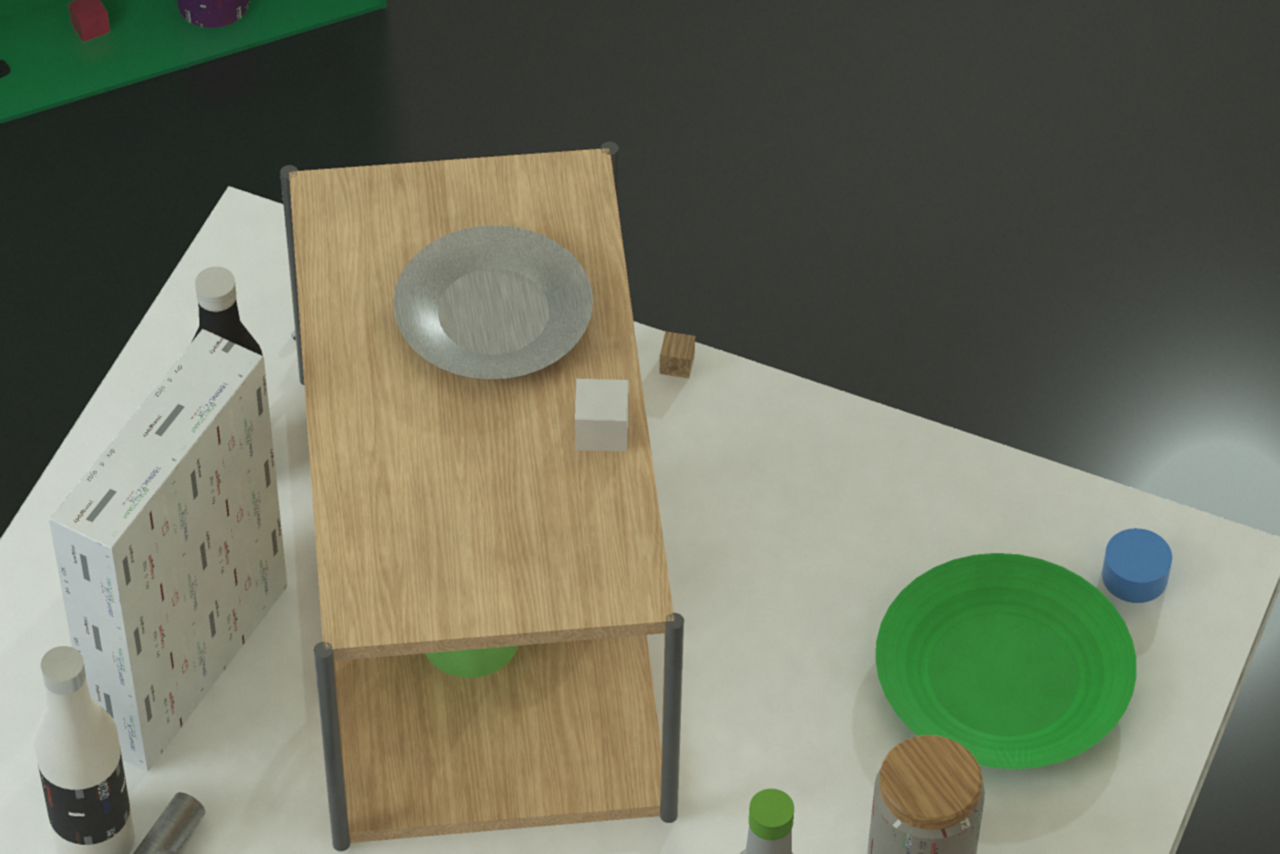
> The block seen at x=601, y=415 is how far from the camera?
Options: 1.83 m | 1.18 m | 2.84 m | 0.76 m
2.84 m
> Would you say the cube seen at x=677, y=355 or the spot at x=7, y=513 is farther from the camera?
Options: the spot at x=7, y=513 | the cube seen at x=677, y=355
the spot at x=7, y=513
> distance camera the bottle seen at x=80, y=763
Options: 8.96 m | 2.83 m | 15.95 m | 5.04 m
2.83 m
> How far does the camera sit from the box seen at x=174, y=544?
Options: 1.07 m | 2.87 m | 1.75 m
2.87 m
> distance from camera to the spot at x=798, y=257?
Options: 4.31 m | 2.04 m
4.31 m
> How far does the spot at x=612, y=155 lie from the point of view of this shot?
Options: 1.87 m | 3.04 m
3.04 m
